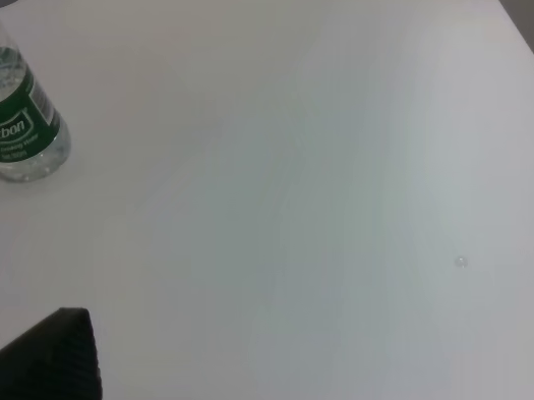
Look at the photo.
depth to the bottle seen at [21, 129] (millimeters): 426
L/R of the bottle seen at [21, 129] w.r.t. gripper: left
